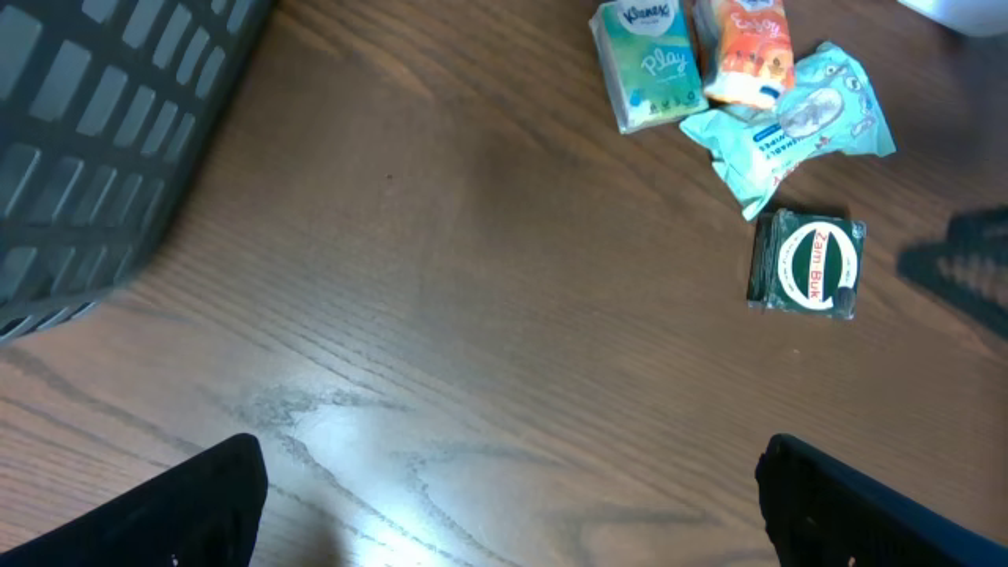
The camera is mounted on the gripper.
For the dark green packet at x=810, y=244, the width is 6.6 centimeters.
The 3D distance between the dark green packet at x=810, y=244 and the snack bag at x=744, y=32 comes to 13.6 centimeters.
